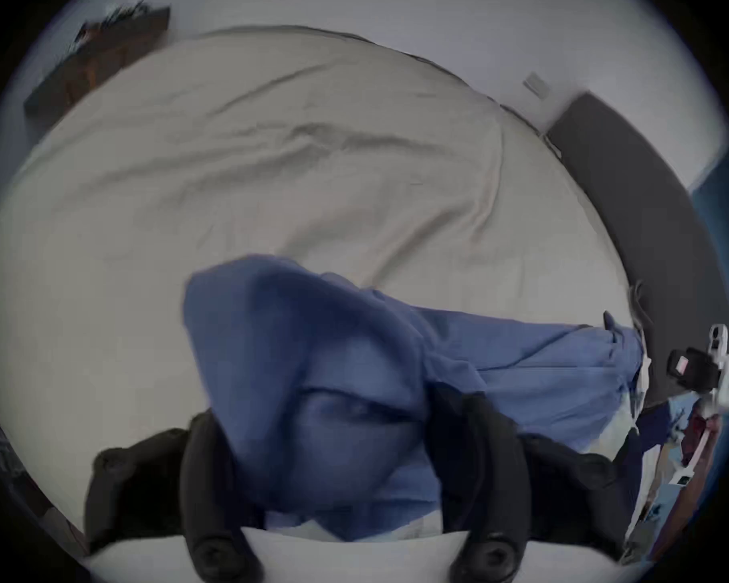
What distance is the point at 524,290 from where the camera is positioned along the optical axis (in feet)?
0.57

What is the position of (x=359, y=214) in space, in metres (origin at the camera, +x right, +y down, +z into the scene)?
(-0.003, -0.052, 0.147)

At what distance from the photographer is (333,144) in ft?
0.57

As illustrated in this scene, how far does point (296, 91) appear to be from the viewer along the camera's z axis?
8.11 inches

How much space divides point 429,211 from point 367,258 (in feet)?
0.25

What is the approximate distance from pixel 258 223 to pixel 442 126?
318 mm

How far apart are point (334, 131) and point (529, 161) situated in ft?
1.59

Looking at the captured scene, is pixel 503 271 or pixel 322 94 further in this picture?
pixel 322 94

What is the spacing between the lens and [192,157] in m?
0.12

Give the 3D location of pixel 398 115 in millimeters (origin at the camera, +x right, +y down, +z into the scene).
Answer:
(47, -235, 243)

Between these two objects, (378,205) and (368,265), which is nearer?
(368,265)

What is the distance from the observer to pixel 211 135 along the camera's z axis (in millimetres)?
139

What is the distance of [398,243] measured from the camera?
147mm

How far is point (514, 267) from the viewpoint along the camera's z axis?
18.2 cm

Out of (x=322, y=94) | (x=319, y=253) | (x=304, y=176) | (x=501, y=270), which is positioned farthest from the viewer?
(x=322, y=94)

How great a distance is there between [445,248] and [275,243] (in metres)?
0.12

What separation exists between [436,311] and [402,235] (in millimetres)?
56

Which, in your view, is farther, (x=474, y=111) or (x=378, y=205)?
(x=474, y=111)

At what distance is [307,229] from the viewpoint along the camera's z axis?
0.13 m

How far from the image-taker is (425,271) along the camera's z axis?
0.476 ft

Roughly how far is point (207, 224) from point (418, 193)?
0.522 ft

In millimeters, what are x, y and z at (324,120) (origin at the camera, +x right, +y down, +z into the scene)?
(-40, -173, 186)

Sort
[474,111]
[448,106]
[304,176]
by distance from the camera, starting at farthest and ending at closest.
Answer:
[474,111] → [448,106] → [304,176]
